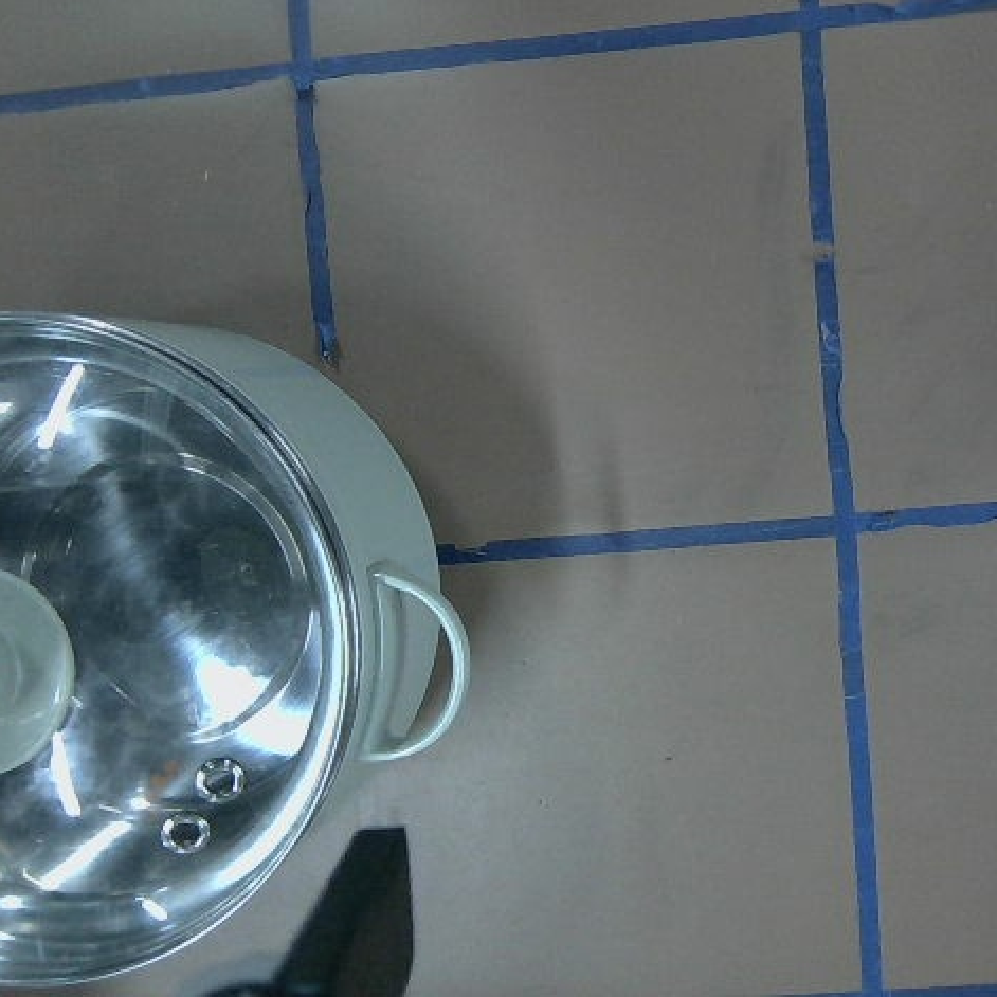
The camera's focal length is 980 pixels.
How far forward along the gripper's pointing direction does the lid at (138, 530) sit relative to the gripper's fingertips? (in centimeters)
Depth-wise, along the approach, the lid at (138, 530) lies in front of the fingers by 29.4 centimeters.

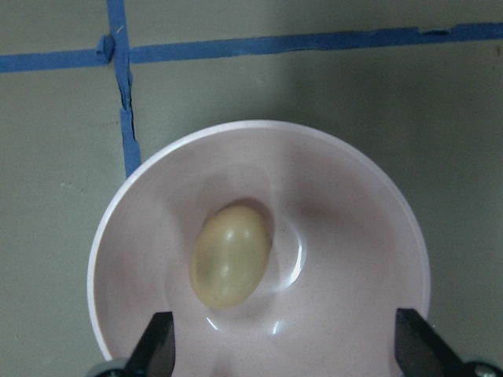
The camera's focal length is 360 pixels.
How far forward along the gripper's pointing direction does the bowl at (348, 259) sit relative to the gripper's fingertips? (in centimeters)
Depth-wise, along the approach, the bowl at (348, 259) lies in front of the fingers by 4.7 centimeters.

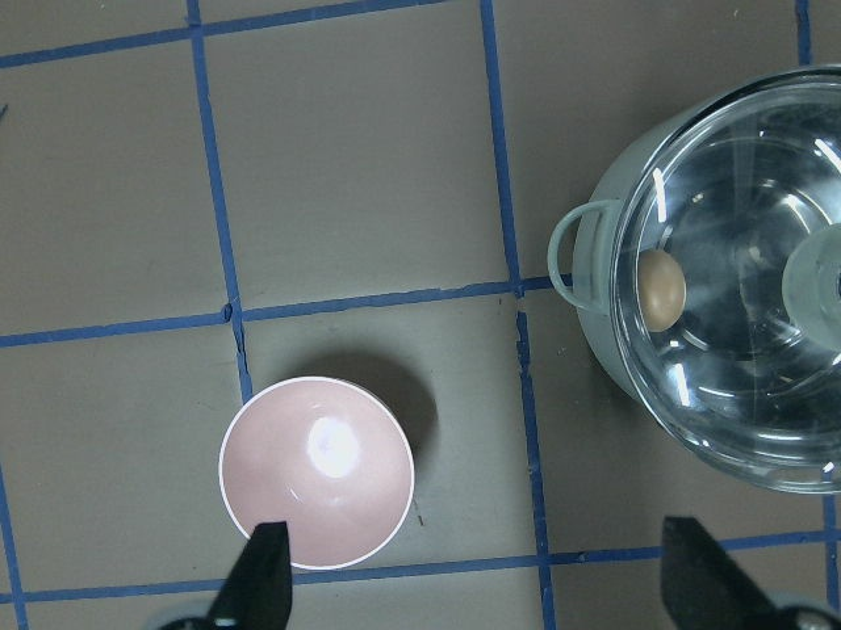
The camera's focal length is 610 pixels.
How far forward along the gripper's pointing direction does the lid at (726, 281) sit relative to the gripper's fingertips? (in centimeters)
Depth-wise, along the approach, the lid at (726, 281) lies in front of the fingers by 31.2 centimeters.

